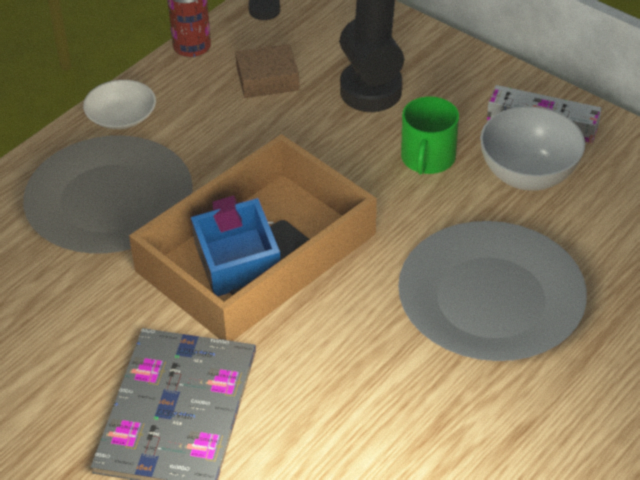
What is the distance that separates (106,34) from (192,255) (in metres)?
1.718

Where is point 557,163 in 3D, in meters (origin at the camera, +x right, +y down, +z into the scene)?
(0.369, -0.119, 2.197)

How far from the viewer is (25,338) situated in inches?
78.02

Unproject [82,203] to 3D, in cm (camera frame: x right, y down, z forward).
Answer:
(-36.2, -5.6, 216.0)

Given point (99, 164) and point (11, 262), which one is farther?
point (99, 164)

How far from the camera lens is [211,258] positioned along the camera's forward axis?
198.0 centimetres

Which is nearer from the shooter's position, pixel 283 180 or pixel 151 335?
pixel 151 335

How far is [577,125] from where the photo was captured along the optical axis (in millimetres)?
2226

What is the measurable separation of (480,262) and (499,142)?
241 mm

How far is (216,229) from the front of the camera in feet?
6.728

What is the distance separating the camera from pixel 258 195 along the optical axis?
216.8 cm

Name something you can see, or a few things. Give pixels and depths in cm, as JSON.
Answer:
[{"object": "cube", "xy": [227, 214], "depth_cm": 202.1}]

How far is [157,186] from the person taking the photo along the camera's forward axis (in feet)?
7.162

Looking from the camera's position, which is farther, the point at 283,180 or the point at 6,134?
the point at 6,134

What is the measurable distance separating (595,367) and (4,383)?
2.642 ft

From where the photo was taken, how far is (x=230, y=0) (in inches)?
99.06

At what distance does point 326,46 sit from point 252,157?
0.382 m

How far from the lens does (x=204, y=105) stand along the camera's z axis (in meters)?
2.320
